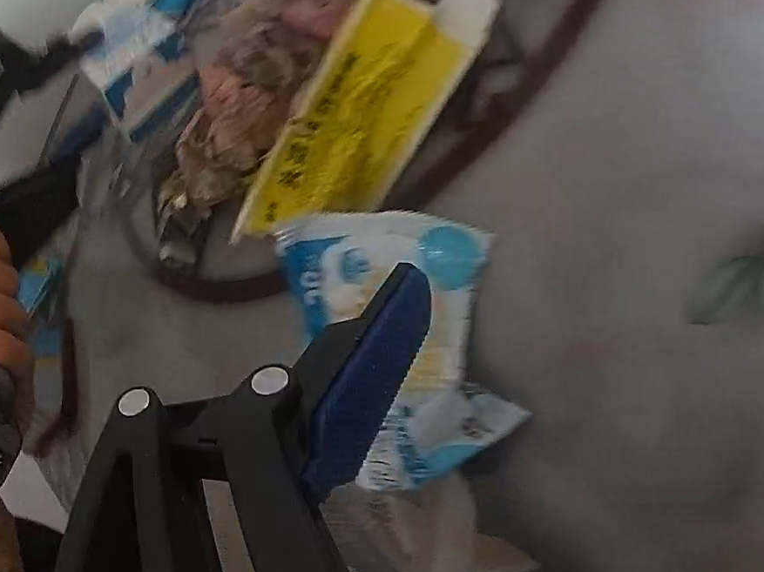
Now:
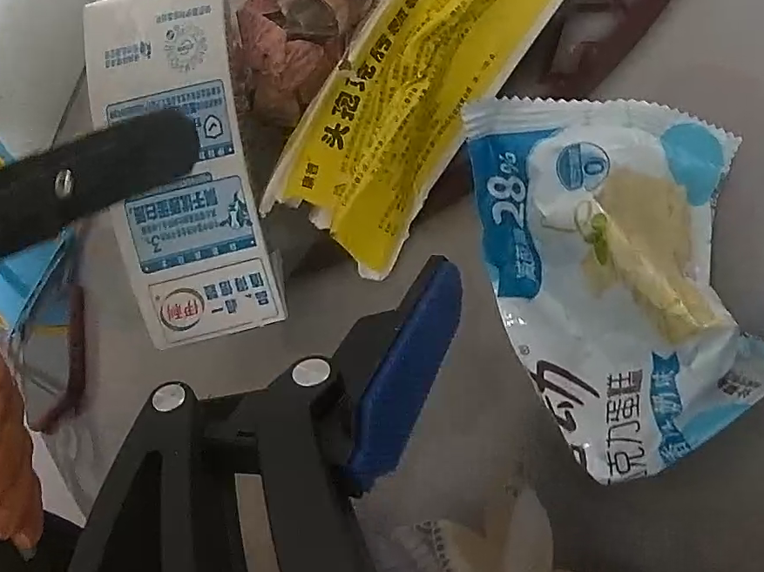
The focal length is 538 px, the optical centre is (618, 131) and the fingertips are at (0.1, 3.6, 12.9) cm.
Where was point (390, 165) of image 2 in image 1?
[335, 202]
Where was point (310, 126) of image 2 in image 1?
[269, 172]
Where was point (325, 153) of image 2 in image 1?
[282, 193]
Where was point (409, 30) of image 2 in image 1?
[346, 90]
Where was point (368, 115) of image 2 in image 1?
[316, 161]
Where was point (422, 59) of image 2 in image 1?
[357, 114]
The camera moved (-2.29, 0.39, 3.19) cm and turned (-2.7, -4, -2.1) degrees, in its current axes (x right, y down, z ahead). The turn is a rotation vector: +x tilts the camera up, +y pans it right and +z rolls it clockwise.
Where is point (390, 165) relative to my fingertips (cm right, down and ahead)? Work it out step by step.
Same point in image 1: (335, 202)
Lens distortion: too large to triangulate
Estimated depth ≈ 14.7 cm
Right of the camera ≈ -6.7 cm
Down from the camera ≈ 1.0 cm
From the fingertips = (right, down, depth) - fingertips = (-6.7, 1.0, 14.7) - (0.1, 3.6, 12.9) = (-6.8, -2.6, 1.8) cm
Between the fingers? no
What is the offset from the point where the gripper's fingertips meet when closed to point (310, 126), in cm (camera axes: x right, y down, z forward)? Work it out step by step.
Same point in image 1: (269, 172)
Lens distortion: too large to triangulate
Estimated depth ≈ 14.0 cm
Right of the camera ≈ -9.1 cm
Down from the camera ≈ -0.1 cm
From the fingertips = (right, down, depth) - fingertips = (-9.1, -0.1, 14.0) - (0.1, 3.6, 12.9) = (-9.2, -3.7, 1.1) cm
Between the fingers? no
